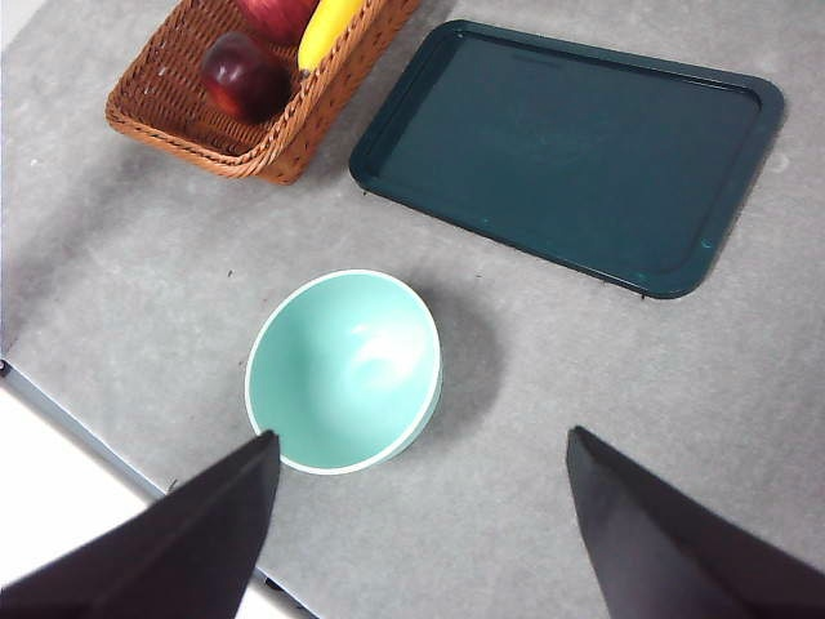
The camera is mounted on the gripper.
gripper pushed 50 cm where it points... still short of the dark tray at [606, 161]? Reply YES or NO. NO.
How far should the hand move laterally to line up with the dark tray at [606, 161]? Right: 12.2 cm.
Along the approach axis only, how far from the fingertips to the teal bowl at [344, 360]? 25.0 cm.
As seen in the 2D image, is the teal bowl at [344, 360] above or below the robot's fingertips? Above.
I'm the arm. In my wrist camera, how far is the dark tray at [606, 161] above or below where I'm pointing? Up: 2.2 cm.
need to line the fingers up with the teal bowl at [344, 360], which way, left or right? Left.
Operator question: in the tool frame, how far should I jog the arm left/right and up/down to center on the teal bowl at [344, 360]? Left: 5.3 cm; down: 10.4 cm.
